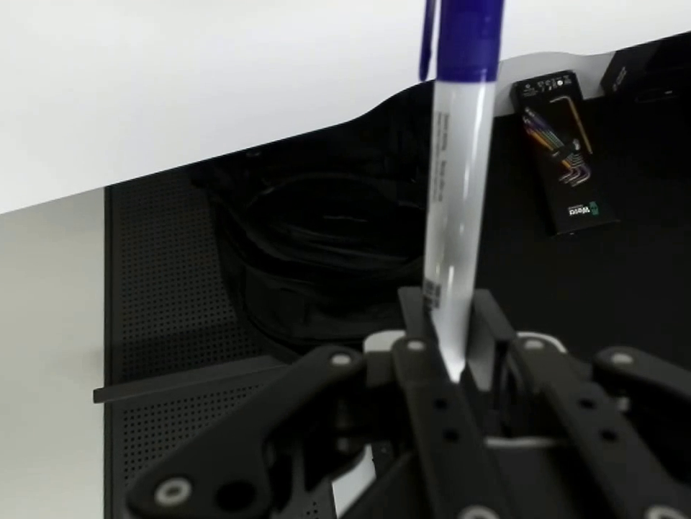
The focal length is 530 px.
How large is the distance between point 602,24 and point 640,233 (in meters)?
0.380

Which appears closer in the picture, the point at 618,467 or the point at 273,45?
the point at 618,467

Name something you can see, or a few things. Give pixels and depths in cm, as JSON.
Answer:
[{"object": "tool box", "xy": [566, 151], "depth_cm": 80.8}, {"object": "marker", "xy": [460, 165], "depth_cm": 13.4}]

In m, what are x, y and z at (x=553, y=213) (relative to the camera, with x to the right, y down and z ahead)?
(0.312, -0.070, 0.789)

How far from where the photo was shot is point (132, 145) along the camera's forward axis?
543 millimetres

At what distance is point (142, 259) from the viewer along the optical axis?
87.9 cm

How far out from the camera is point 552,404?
0.097m

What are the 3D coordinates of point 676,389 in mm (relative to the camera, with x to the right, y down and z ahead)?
(68, 27, 107)

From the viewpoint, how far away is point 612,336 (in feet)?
2.384

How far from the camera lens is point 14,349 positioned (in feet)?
2.906

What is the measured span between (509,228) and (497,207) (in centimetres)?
3.8

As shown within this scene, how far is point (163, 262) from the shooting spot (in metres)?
0.873

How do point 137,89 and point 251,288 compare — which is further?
point 251,288

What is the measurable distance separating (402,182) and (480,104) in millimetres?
557

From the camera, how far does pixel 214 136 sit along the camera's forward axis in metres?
0.552

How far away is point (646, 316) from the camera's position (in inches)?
28.77

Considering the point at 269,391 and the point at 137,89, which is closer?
the point at 269,391

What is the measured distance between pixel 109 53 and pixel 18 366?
65.7cm
